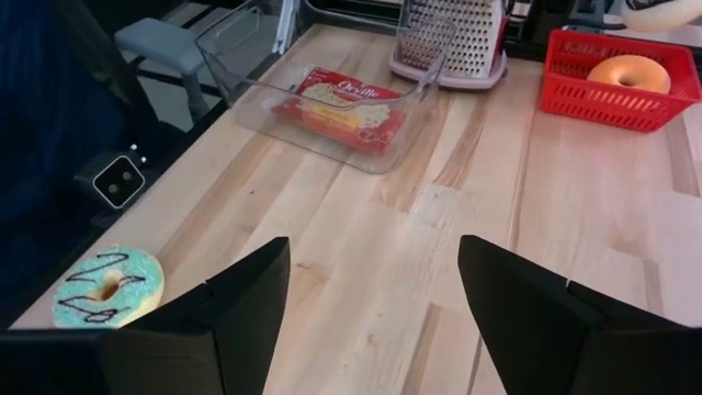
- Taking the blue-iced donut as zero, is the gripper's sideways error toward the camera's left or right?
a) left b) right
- b)
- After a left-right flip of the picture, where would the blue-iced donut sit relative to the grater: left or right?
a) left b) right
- b)
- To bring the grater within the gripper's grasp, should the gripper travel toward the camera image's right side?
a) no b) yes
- b)
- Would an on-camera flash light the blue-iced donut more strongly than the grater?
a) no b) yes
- b)
